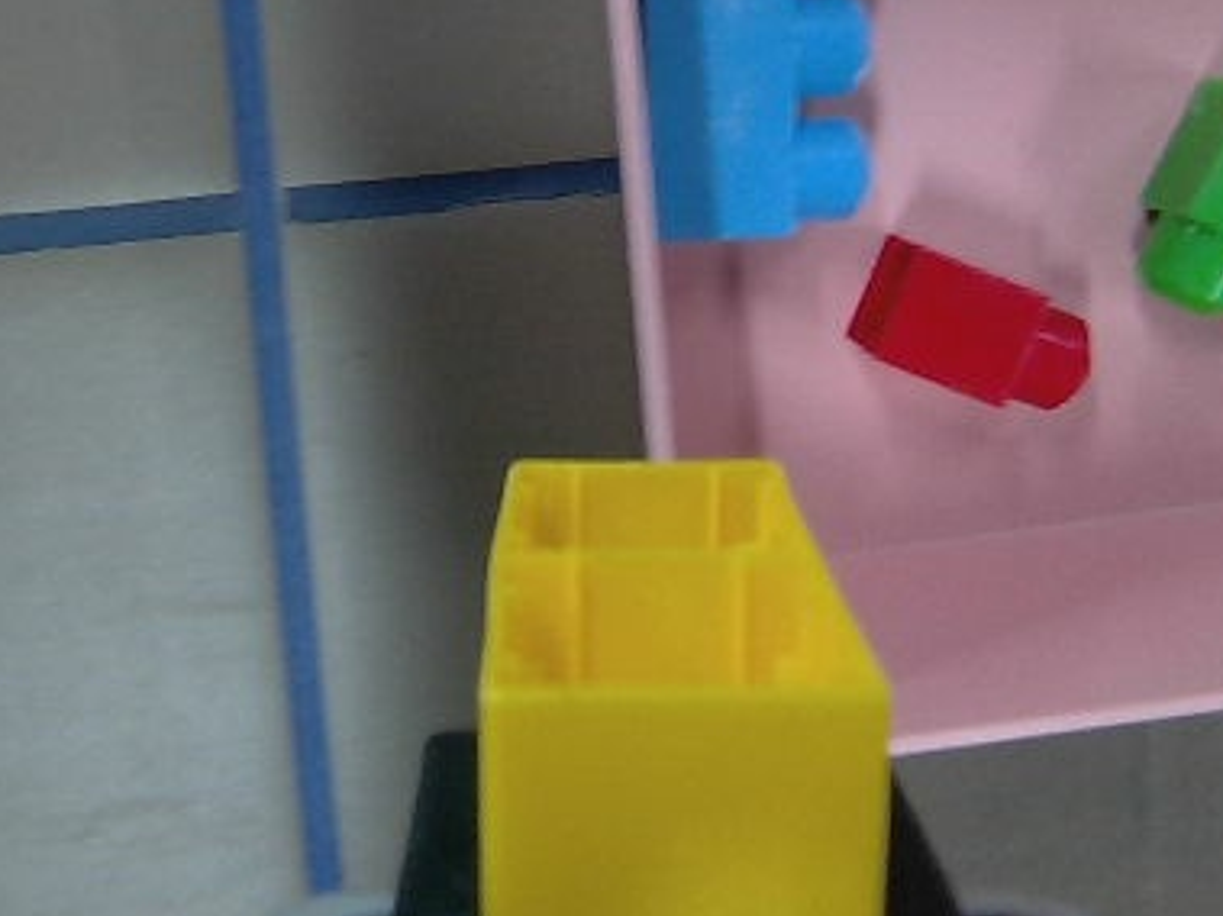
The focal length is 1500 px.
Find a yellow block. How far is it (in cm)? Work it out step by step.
Location: (682, 688)
Edges: (482, 753), (885, 753)
Span in the image = 885 - 482 = 403 px
Physical span ≈ 3.1 cm
Distance = focal length × physical span / span in the image = 1500 × 3.1 / 403 = 11.5 cm
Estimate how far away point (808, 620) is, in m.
0.126
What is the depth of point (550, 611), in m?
0.132
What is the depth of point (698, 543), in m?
0.152
